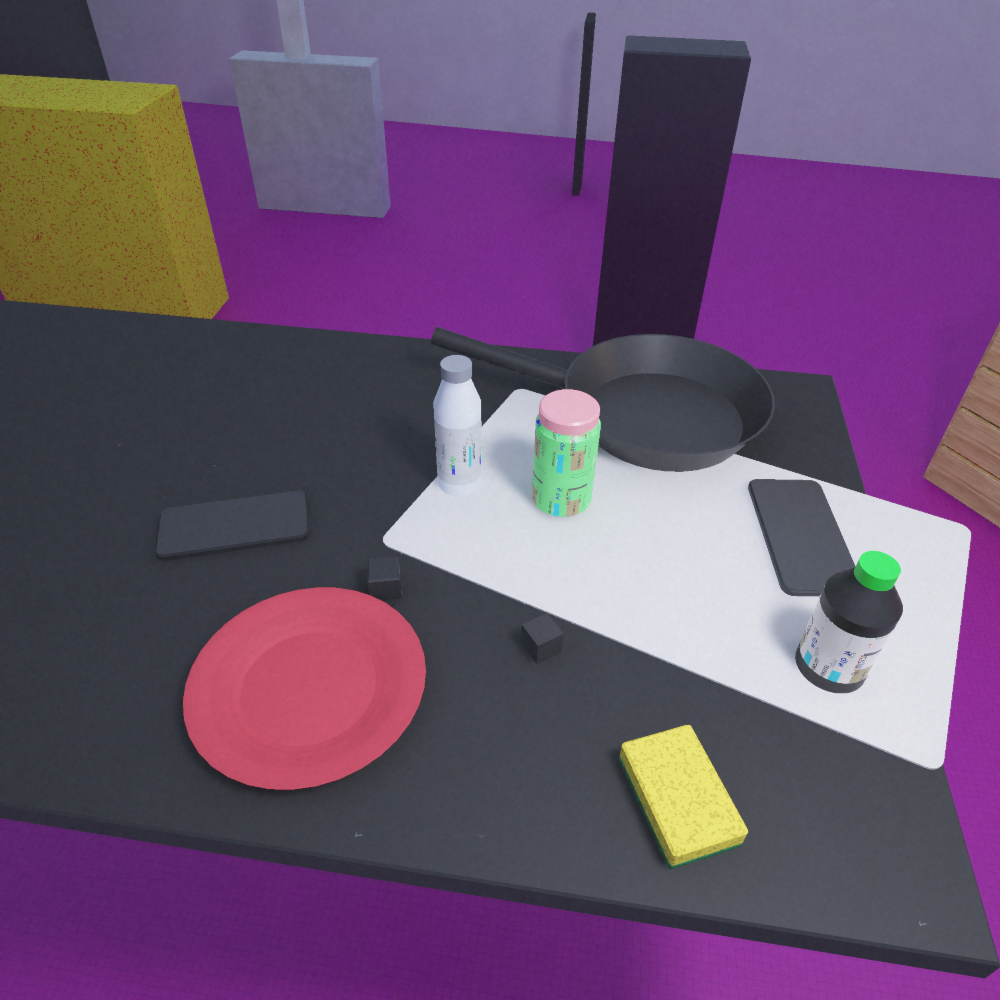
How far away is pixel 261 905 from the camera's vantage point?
1.288m

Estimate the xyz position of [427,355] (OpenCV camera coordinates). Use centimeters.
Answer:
(-9.6, -19.1, 104.4)

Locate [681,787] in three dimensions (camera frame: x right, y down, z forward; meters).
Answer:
(0.133, 0.210, 0.577)

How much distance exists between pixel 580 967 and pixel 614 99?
3775mm

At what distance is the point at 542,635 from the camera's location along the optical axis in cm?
67.5

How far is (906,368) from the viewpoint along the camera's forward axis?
2.484m

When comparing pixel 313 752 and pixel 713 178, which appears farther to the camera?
pixel 713 178

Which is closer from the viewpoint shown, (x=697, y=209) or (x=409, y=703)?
(x=409, y=703)

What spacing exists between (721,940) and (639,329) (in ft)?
4.900

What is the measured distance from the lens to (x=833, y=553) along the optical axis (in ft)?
2.533

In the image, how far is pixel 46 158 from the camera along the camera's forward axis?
2.222 metres

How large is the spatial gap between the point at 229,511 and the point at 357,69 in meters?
2.634

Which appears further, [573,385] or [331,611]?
[573,385]

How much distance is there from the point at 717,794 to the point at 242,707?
37.8 centimetres

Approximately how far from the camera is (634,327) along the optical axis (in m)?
2.180

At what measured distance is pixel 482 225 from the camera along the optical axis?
322.8cm

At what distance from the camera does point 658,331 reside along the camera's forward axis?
217.7 centimetres
